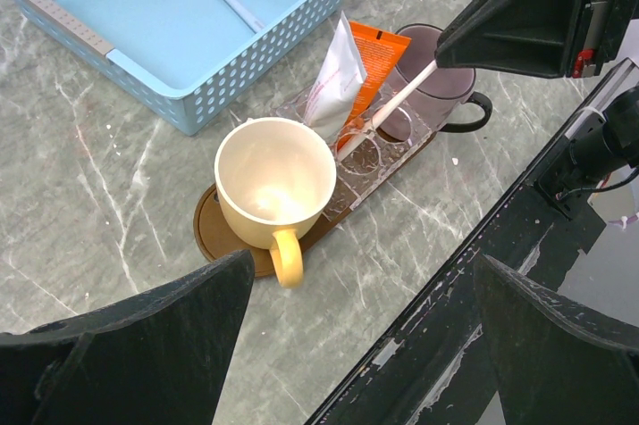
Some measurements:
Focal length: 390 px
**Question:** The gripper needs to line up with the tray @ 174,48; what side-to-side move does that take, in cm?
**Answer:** left: 21.2 centimeters

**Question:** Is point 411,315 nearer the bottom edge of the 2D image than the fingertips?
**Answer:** yes

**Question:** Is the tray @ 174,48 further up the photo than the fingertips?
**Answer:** yes

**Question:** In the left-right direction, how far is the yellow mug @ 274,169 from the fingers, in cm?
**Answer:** left: 8.2 centimeters

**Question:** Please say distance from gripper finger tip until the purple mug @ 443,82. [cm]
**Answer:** around 30.2 centimeters

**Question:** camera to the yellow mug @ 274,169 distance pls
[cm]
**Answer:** around 32.3 centimeters

